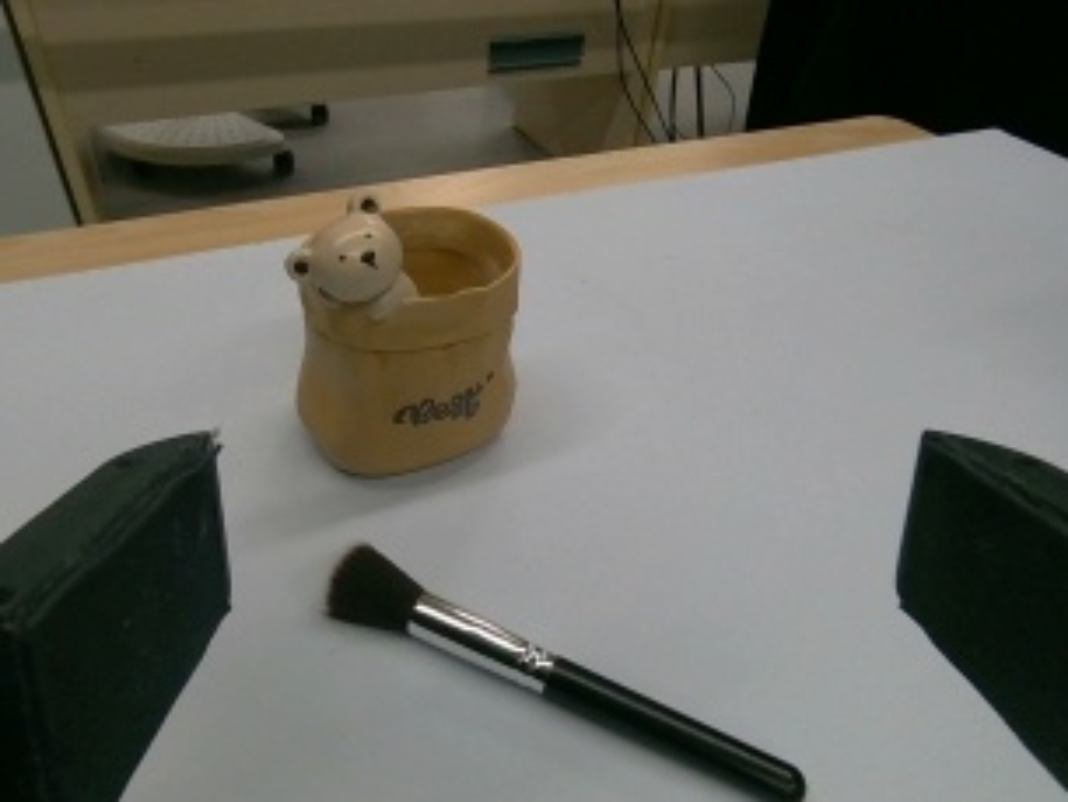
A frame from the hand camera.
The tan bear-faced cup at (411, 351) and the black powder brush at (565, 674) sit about 111 mm from each other.
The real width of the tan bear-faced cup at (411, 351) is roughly 71 mm.
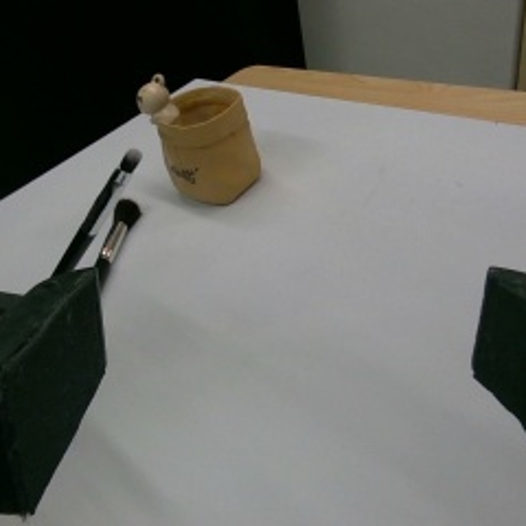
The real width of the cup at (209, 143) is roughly 74 mm.
